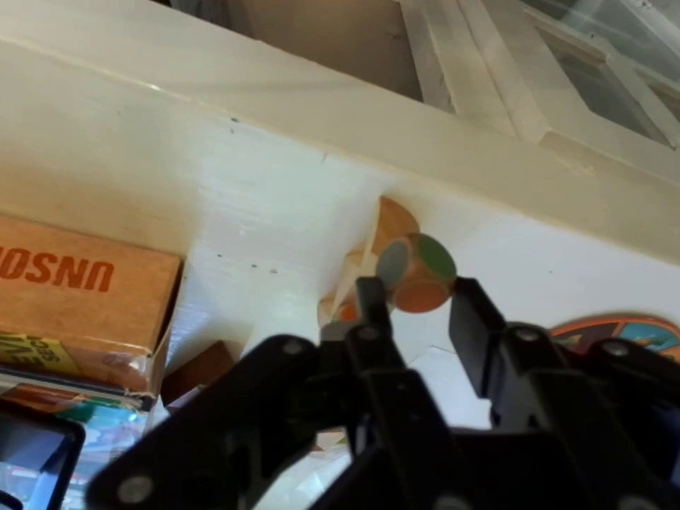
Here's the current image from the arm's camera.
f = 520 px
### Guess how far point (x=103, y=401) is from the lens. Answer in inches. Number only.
7.8

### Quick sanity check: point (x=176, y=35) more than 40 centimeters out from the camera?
no

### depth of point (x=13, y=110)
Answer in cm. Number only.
17.4

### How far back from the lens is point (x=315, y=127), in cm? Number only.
19.1

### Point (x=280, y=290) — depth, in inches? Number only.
9.6

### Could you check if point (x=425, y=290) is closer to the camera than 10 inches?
yes

